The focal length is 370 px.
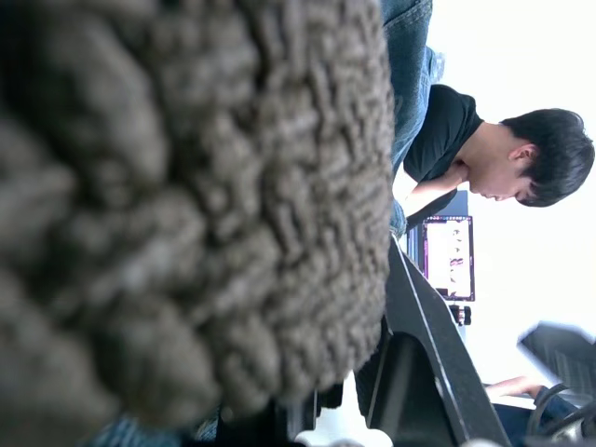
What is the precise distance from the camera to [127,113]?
4.1cm

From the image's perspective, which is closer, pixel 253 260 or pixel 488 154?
pixel 253 260

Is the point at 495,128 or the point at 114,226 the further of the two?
the point at 495,128

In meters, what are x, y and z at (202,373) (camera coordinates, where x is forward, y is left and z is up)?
(0.049, 0.013, -0.020)

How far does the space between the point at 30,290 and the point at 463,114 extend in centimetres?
105.0

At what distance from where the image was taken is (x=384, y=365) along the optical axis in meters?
0.07

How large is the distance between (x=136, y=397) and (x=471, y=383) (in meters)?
0.05

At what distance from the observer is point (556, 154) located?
0.83 metres

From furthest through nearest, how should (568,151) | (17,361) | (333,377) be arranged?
(568,151) → (333,377) → (17,361)

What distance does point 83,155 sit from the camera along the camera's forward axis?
0.04m

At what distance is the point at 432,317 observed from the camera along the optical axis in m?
0.07

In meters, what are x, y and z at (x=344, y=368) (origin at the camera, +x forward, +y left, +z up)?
(0.063, -0.008, -0.025)

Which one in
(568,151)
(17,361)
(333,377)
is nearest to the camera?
(17,361)

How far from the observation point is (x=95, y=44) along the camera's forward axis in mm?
39

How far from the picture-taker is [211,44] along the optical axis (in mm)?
44

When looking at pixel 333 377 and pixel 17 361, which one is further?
pixel 333 377

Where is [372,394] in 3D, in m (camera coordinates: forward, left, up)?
(0.073, -0.015, -0.034)

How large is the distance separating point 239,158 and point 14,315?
31mm

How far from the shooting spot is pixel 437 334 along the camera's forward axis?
0.07m

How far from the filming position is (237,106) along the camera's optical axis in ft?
0.15

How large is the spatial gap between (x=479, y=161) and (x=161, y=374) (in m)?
1.03

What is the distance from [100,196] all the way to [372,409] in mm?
64
